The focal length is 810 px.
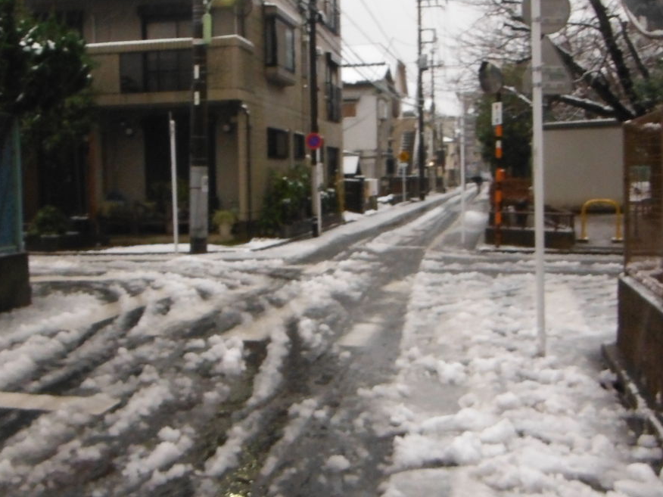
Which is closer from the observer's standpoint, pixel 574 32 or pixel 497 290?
pixel 497 290

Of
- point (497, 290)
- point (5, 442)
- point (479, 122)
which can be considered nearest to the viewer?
point (5, 442)

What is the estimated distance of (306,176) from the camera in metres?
24.0

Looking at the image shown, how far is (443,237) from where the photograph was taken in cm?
2034

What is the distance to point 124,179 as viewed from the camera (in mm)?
22810

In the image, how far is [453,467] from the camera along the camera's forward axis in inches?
180

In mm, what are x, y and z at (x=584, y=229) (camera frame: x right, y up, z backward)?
(5408, 407, -17430)

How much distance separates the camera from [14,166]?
9903 millimetres

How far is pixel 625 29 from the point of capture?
1792cm

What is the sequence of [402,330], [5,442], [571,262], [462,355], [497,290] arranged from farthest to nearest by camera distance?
1. [571,262]
2. [497,290]
3. [402,330]
4. [462,355]
5. [5,442]

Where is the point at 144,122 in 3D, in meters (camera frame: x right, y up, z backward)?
(-5.25, 3.53, -22.56)

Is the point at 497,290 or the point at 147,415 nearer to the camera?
the point at 147,415

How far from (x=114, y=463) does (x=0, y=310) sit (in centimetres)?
552

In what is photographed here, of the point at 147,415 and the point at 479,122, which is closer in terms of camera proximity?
the point at 147,415

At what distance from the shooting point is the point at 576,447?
15.7 feet

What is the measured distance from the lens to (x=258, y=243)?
19793 millimetres

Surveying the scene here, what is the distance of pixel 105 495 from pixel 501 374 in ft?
11.2

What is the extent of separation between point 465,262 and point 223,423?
974 centimetres

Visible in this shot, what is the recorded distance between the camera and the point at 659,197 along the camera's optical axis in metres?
5.79

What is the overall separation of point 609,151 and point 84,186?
49.5 ft

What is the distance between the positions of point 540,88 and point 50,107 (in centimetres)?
696

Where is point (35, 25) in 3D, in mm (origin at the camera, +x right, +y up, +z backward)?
(-4472, 3369, -12034)

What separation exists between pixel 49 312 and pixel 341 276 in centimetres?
479
